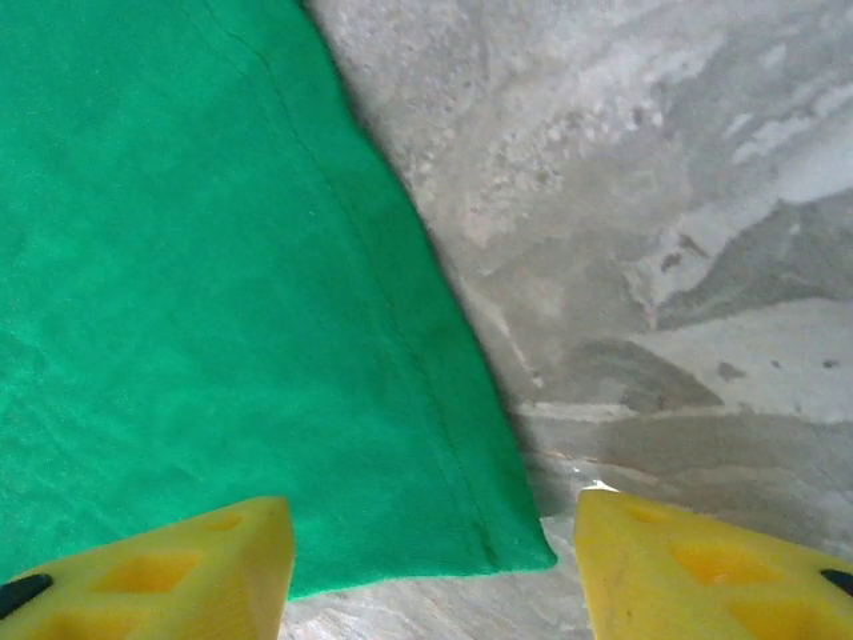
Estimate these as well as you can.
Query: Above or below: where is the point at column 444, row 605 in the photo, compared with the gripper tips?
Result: below
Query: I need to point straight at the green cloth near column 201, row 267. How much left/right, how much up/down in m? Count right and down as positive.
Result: (-0.059, -0.027)
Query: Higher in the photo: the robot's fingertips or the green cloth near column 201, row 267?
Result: the green cloth near column 201, row 267
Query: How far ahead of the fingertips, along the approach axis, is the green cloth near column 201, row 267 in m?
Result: 0.057
